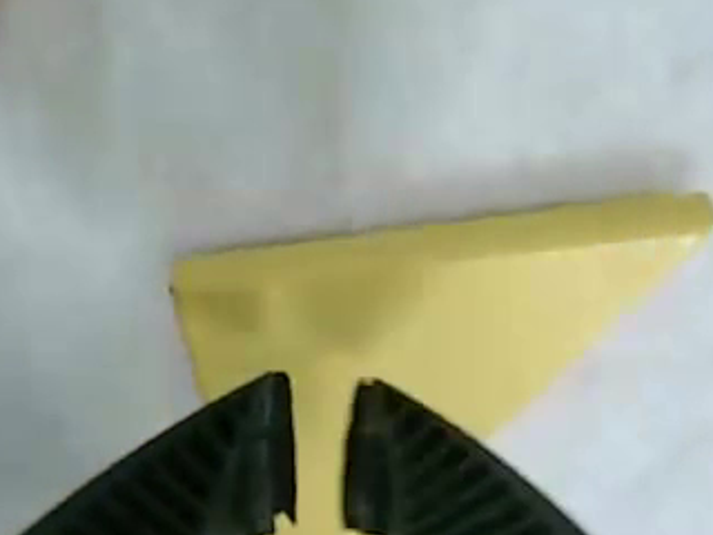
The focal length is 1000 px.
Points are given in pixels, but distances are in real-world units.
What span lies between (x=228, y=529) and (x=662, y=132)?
67 millimetres

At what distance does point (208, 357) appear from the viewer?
13.2 cm

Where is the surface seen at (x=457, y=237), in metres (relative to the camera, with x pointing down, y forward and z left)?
(-0.004, 0.125, -0.013)

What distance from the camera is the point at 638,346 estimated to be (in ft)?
0.44

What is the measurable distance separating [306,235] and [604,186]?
0.123 feet

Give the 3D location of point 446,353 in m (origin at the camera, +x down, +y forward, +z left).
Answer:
(0.011, 0.130, -0.012)

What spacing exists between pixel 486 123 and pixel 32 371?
0.07 meters

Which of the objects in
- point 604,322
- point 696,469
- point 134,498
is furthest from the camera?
point 696,469

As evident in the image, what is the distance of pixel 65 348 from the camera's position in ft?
0.46

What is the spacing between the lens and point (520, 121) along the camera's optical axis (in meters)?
0.12

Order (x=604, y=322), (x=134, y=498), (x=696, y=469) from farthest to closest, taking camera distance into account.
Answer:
(x=696, y=469), (x=604, y=322), (x=134, y=498)

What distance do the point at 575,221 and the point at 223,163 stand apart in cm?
4.4

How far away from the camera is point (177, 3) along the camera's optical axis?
113mm

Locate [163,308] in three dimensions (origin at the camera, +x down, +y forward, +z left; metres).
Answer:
(0.006, 0.136, 0.026)

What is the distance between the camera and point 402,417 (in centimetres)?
11.7

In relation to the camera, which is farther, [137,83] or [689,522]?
[689,522]

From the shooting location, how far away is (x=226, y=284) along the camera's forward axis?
0.13 meters

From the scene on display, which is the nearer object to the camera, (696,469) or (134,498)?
(134,498)

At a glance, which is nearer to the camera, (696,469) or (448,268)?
(448,268)

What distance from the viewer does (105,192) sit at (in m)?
0.13

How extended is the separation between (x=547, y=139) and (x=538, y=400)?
0.132 ft

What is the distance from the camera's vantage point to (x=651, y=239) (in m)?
0.12
